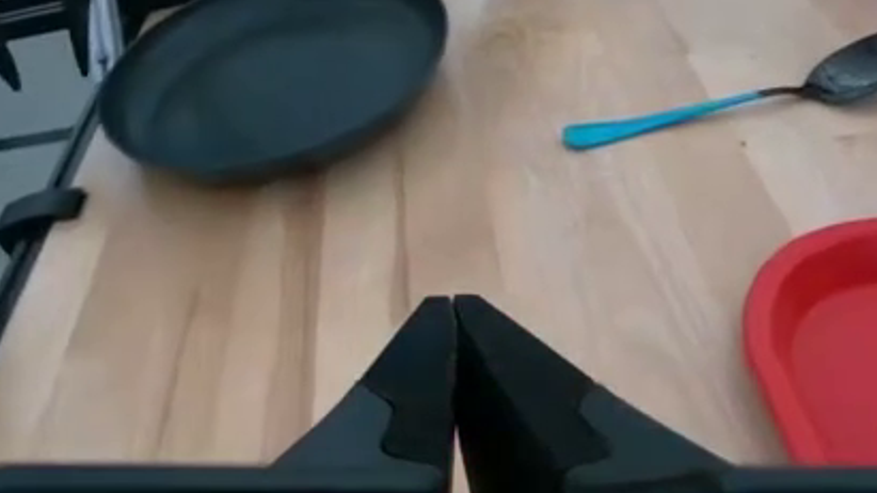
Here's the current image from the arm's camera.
Q1. Where is the matte black round plate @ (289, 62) left-right relative to the gripper fingers, and how far in millimetres? Return JSON. Count left as positive.
A1. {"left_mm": 81}

Q2. Where is the spoon left-right relative to the gripper fingers, and how far in millimetres? Return JSON. Positive means left.
A2. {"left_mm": -250}

Q3. Along the gripper's pointing direction, would the matte black round plate lie beyond a 200 millimetres advance? Return JSON.
A3. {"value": true}

